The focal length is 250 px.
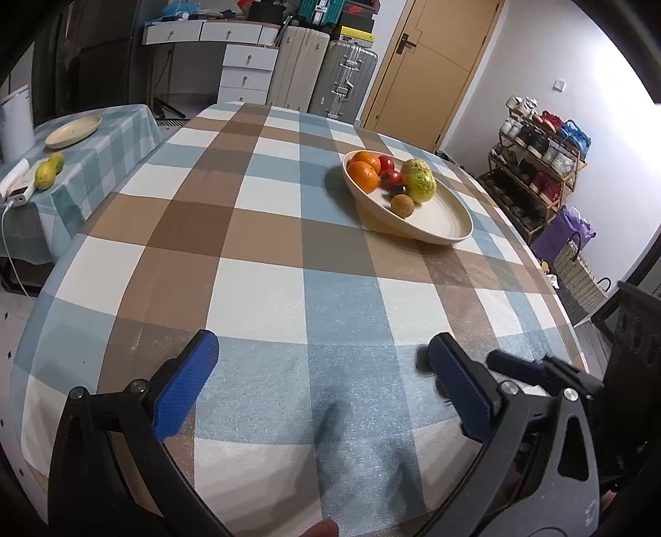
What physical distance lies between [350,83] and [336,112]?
0.246 metres

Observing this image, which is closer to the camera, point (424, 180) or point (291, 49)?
point (424, 180)

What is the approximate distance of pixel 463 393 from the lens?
0.246 feet

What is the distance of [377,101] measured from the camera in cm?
202.1

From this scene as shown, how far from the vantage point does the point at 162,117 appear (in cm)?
137.3

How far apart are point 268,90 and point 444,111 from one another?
180.3 centimetres

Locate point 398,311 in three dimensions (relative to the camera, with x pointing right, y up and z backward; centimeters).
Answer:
(6.2, -4.3, -20.2)

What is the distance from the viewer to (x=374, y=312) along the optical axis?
0.193 m

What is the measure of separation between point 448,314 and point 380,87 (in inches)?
93.77

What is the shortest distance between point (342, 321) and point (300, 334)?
34mm

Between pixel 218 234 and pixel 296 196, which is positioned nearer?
pixel 218 234

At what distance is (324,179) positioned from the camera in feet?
1.039

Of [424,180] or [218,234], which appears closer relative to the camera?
[218,234]

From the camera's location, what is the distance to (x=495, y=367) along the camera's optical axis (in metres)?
0.160

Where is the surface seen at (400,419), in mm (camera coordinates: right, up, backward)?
(50, -105, -137)

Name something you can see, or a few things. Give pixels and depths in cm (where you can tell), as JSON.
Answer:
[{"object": "shoe rack", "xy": [541, 157]}, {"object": "side table", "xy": [120, 124]}, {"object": "plate", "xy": [446, 215], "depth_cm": 34.9}]

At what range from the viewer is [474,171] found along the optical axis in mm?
2017

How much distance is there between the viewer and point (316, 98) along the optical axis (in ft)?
4.969
